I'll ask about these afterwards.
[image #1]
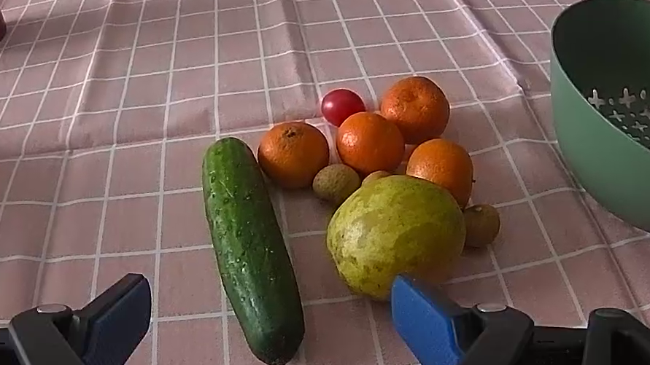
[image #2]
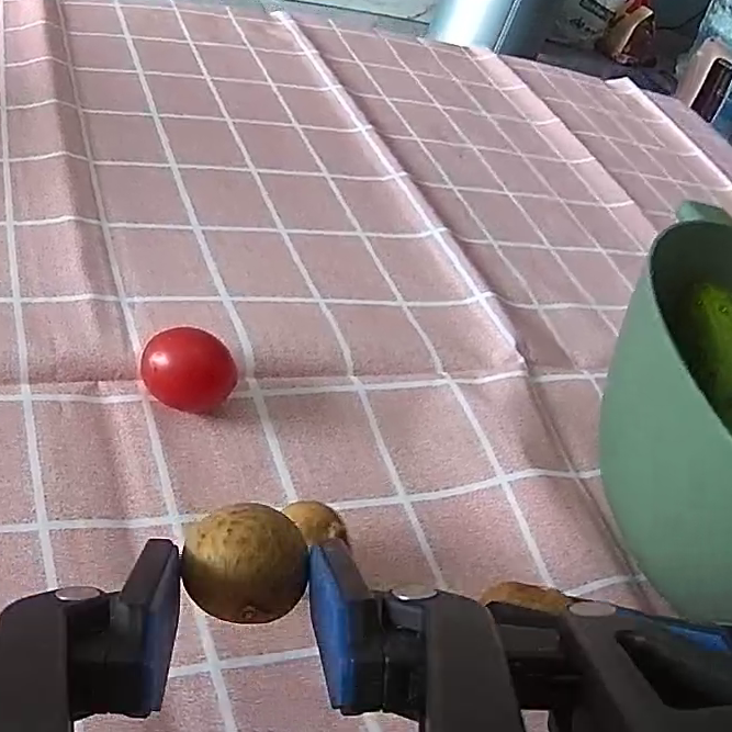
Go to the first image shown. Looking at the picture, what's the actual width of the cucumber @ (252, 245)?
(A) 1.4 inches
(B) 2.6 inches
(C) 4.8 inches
(A)
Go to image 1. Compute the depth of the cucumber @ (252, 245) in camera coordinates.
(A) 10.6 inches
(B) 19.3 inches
(A)
